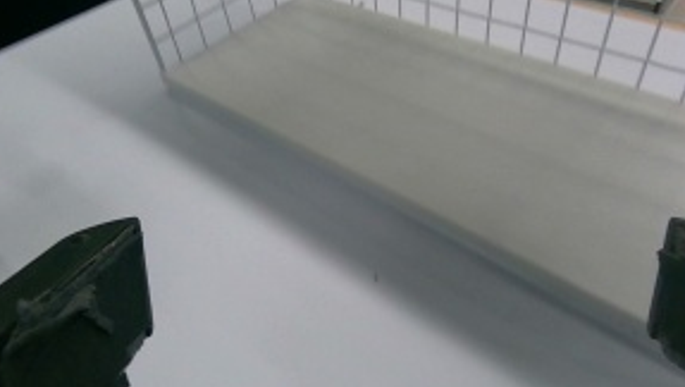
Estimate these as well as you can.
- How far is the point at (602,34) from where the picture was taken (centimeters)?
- 38.4 centimeters
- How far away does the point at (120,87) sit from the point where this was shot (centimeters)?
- 40.7 centimeters
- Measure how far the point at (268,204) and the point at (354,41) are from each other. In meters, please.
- 0.153 meters
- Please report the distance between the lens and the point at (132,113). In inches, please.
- 14.9 inches
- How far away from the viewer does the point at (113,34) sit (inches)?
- 18.6 inches
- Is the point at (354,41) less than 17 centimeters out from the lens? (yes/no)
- no
